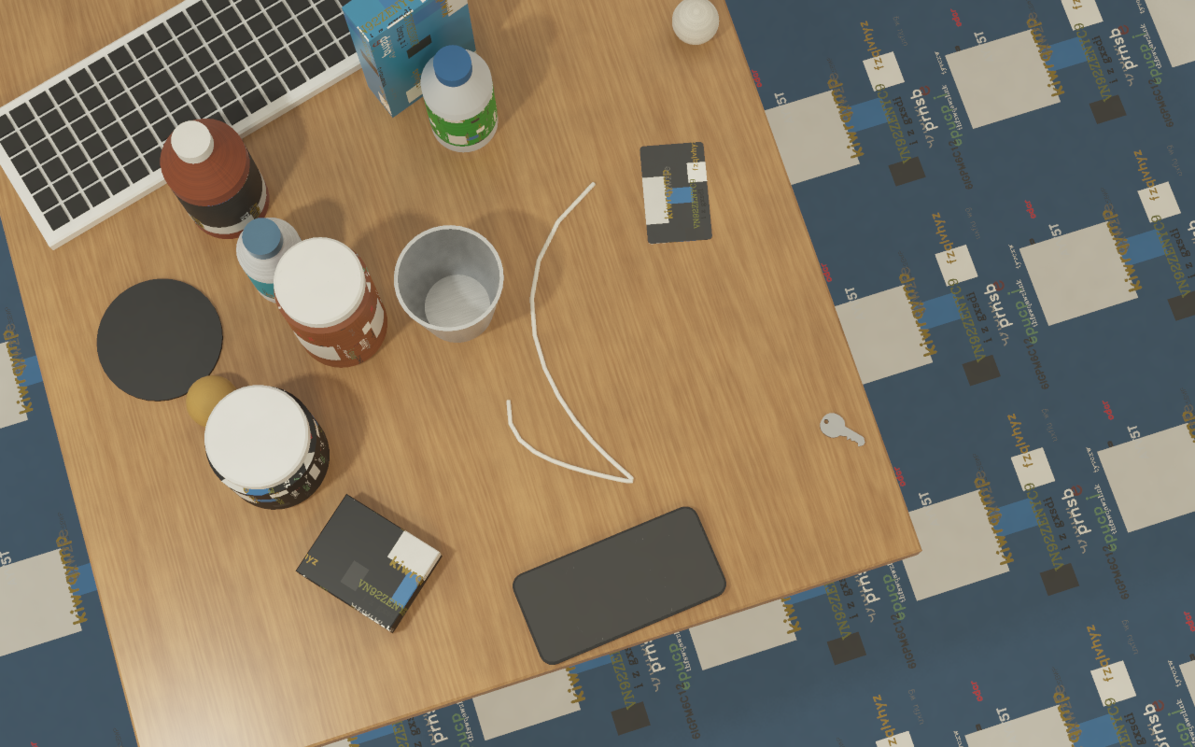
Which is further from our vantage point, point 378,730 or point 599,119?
point 378,730

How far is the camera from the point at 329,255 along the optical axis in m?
1.44

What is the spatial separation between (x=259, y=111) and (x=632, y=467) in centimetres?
43.4

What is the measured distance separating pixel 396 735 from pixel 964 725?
2.336ft

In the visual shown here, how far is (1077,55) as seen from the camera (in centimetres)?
258.5

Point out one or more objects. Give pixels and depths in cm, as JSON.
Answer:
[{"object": "phone", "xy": [619, 585], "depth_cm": 151.7}]

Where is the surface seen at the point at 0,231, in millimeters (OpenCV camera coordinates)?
(-795, -190, 2541)

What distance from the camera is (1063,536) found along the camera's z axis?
243.9 centimetres

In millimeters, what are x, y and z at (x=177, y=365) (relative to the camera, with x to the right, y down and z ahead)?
(-344, -7, 1564)

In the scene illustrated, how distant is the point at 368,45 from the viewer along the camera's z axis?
1467 mm

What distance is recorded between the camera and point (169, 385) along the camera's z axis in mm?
1561

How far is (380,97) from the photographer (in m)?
1.60

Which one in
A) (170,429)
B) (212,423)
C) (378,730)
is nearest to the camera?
(212,423)

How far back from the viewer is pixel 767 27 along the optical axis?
8.522 ft

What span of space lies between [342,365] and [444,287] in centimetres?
10.7

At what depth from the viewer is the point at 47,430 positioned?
2.48 m

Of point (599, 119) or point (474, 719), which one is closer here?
point (599, 119)

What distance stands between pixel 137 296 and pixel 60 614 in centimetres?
97.4
